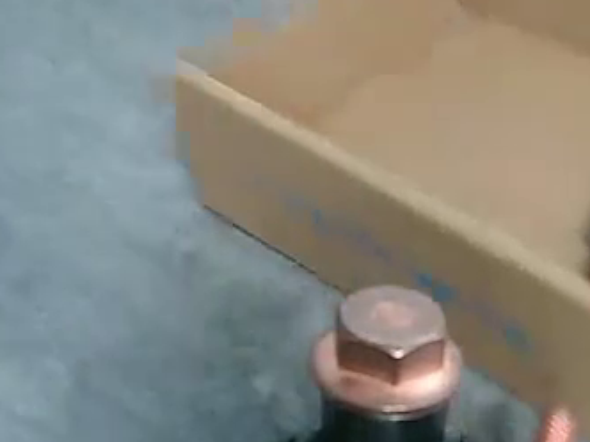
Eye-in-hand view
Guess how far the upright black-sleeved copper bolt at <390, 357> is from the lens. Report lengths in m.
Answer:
0.099
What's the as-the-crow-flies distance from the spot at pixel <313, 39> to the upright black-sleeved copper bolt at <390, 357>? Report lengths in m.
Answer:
0.186
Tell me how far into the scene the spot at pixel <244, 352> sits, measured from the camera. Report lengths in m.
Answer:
0.226
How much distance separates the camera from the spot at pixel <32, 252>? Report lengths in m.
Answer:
0.259
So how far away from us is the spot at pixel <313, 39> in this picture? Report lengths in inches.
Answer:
10.6
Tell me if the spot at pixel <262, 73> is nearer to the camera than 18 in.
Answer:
yes
